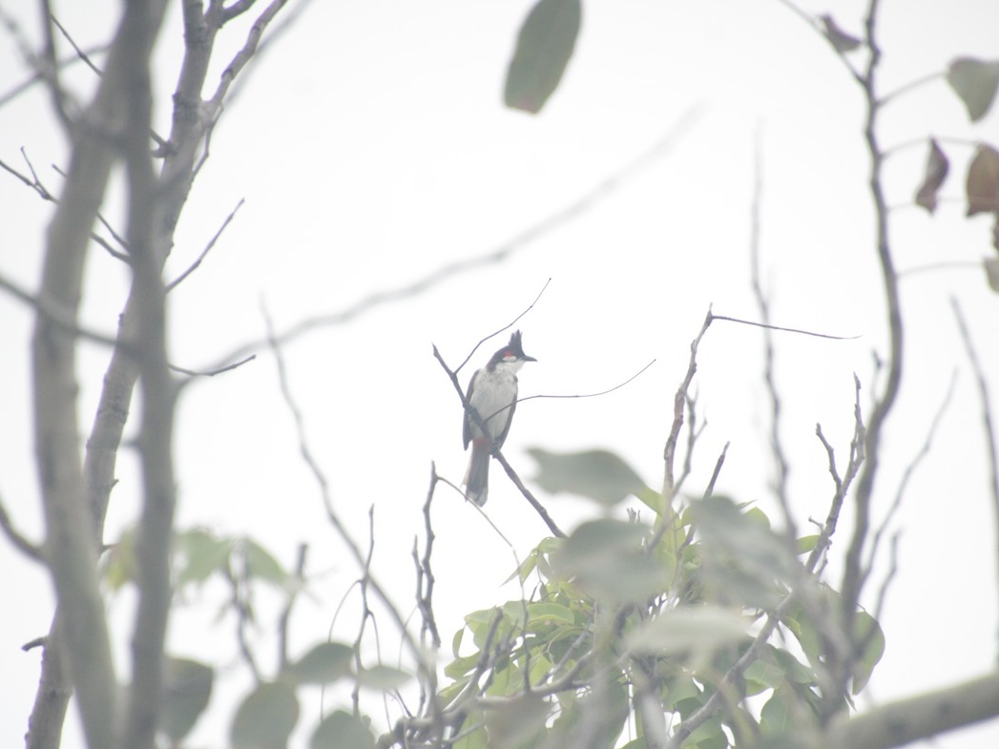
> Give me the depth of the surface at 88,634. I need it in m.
about 1.478 m
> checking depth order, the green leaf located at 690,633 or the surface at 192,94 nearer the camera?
the green leaf located at 690,633
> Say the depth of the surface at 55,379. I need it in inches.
about 58.4 in
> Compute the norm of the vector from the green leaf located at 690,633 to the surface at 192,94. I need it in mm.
about 876 mm
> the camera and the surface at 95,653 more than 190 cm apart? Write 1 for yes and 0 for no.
0
